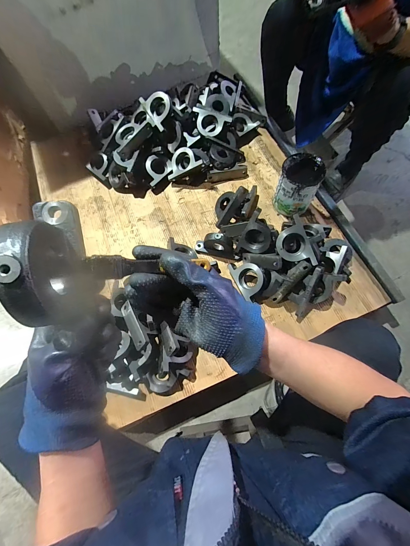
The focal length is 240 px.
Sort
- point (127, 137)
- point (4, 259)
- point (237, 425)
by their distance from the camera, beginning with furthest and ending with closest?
point (127, 137)
point (237, 425)
point (4, 259)

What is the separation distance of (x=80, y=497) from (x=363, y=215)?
1190 millimetres

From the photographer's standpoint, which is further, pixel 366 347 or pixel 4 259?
pixel 366 347

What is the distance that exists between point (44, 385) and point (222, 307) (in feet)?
0.60

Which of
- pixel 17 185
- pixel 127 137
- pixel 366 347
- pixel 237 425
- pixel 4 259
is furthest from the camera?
pixel 17 185

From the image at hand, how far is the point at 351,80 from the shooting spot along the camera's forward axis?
0.73m

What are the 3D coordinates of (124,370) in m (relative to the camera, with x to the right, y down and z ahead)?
(-0.214, 0.259, 0.636)

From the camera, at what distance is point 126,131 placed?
2.765 feet

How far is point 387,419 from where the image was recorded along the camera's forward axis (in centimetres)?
24.6

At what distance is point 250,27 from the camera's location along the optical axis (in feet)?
4.75

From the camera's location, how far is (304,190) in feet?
2.30

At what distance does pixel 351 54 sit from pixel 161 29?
2.415 feet

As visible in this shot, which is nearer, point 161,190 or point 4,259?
point 4,259

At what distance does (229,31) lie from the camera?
1.48 m

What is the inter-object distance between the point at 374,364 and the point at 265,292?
1.128ft

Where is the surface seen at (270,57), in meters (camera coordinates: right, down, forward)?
(0.224, -0.737, 0.808)

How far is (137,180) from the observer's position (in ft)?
2.82

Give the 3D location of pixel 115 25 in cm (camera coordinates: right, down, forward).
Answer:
(-33.0, -91.6, 89.1)

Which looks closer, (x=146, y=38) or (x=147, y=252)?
(x=147, y=252)

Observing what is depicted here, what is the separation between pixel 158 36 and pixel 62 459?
1.36 m

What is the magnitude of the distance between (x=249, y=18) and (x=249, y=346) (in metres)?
2.10

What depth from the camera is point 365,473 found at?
0.21 metres

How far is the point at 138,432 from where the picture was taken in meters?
0.75
